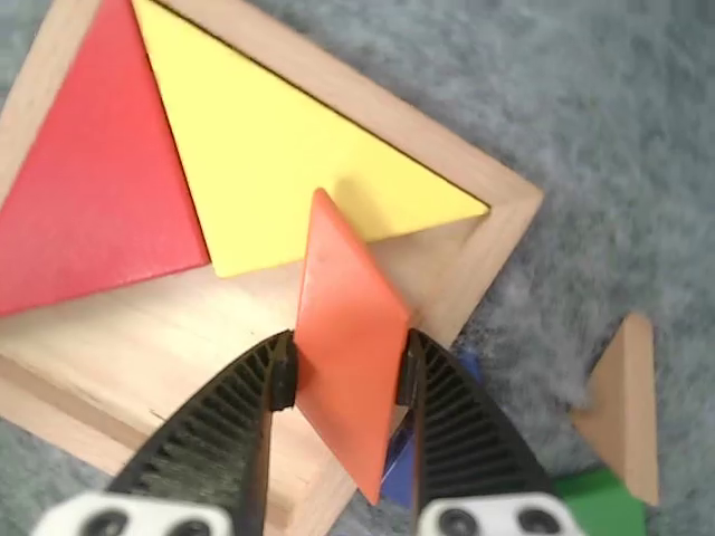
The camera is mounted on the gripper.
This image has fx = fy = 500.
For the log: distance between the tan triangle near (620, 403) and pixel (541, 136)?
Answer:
Approximately 7 centimetres
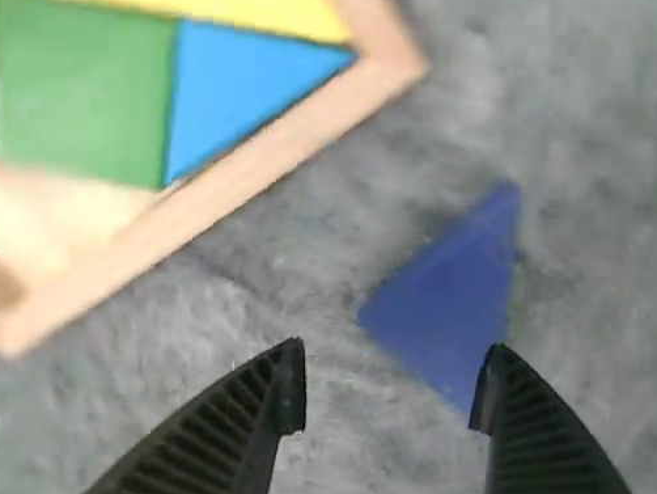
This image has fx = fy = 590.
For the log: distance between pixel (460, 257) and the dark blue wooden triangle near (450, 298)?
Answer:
Approximately 1 centimetre
